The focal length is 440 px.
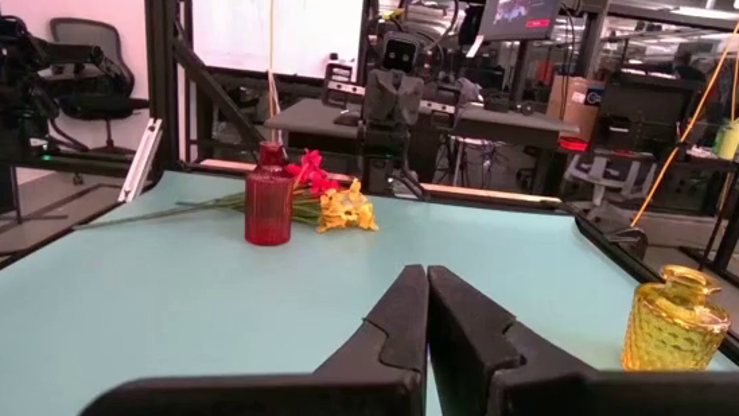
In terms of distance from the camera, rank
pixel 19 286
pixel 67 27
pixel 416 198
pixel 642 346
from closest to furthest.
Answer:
pixel 642 346
pixel 19 286
pixel 416 198
pixel 67 27

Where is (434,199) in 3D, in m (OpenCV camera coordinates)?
(0.120, -0.015, 0.806)

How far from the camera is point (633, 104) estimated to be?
2291mm

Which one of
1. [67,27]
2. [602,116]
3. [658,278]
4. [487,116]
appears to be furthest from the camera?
[67,27]

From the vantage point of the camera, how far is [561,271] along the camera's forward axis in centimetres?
57.6

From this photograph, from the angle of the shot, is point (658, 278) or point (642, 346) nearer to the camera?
point (642, 346)

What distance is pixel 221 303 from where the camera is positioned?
43.1cm

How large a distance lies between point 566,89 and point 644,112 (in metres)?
0.431

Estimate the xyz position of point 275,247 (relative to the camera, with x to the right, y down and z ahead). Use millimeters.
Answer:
(-119, 50, 562)

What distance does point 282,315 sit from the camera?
0.422 m

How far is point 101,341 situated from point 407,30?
0.490 m

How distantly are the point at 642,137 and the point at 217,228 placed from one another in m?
2.513

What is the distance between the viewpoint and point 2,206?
2359 mm

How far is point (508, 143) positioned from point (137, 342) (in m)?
0.970

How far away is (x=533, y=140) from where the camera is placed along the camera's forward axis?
1113mm

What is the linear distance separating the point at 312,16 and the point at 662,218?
3503 millimetres

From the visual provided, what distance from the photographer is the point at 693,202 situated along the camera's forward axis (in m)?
3.859

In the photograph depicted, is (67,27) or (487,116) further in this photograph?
(67,27)

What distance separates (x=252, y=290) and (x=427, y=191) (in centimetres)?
43.6

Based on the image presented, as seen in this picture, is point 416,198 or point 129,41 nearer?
point 416,198

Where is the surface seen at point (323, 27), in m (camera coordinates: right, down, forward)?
(-0.340, -1.352, 3.288)

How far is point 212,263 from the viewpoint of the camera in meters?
0.506

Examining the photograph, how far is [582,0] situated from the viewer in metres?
3.234
